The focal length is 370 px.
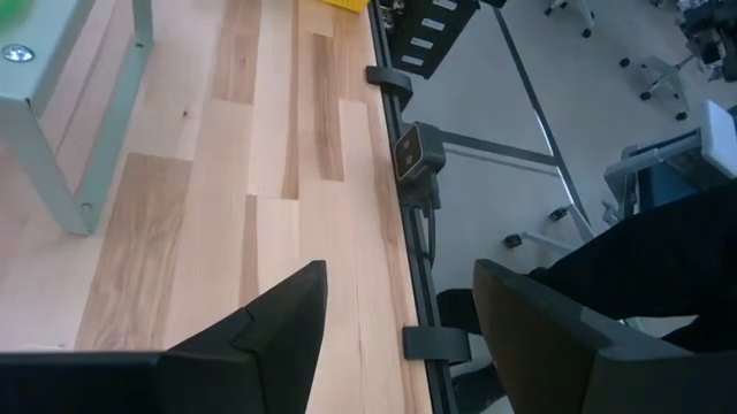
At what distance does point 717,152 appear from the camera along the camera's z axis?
0.89 m

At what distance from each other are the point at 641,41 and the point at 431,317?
459.5 centimetres

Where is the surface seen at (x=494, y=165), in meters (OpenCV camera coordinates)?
(0.615, -0.228, 1.852)

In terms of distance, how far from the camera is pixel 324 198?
0.34 meters

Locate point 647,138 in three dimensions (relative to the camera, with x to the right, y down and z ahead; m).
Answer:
(2.030, -0.530, 2.705)

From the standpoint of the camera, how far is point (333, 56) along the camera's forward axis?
44.1 cm

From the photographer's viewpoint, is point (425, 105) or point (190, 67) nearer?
point (190, 67)

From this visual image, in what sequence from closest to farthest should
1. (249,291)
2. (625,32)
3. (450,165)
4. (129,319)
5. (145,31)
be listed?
1. (129,319)
2. (249,291)
3. (145,31)
4. (450,165)
5. (625,32)

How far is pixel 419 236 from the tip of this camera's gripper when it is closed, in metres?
0.25

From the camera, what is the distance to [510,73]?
7.941ft

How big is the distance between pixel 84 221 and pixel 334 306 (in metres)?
0.18

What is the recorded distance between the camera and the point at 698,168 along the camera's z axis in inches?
40.76

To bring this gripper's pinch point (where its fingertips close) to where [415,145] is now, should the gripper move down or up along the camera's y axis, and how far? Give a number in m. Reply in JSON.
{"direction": "up", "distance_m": 0.080}

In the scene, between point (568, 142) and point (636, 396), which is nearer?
point (636, 396)

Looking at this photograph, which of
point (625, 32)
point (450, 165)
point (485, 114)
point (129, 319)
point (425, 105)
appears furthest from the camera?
point (625, 32)

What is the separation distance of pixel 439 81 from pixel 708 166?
1.32m

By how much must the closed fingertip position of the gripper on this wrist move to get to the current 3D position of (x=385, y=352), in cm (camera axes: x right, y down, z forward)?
(0.1, 9.0, 17.8)

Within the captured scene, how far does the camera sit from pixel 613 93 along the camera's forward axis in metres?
2.86

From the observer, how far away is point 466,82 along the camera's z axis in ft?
7.08

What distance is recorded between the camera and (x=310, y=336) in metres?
0.09

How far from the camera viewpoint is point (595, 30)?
3416 millimetres

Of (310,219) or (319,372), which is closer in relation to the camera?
(319,372)

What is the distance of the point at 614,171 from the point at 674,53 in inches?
148.71

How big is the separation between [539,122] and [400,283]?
2.24 m

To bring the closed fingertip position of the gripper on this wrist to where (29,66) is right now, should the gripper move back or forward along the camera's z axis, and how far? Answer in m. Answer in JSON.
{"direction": "forward", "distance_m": 0.039}

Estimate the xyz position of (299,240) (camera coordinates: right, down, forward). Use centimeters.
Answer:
(-5.8, 2.5, 30.7)

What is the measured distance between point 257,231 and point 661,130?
11.594ft
